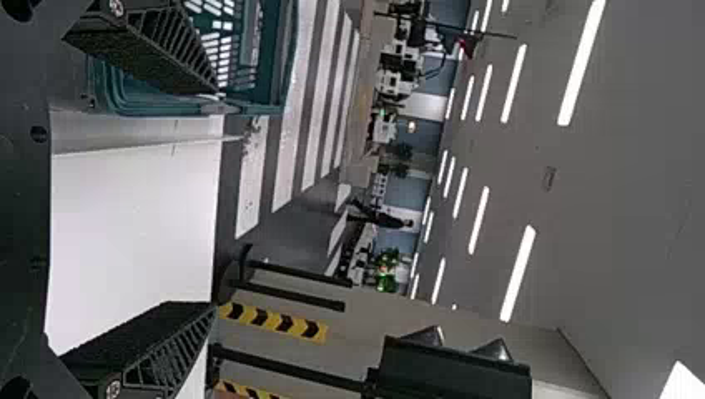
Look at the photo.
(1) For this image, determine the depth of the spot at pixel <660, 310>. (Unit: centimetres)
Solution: around 206.6 cm
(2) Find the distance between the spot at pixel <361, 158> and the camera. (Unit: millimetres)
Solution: around 8187 mm
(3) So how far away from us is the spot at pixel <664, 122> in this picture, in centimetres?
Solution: around 234.0 cm
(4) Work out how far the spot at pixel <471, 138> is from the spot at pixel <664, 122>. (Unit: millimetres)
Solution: around 6516 mm
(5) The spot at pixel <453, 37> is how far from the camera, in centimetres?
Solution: around 601.2 cm
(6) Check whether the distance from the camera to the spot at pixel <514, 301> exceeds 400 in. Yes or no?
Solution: no
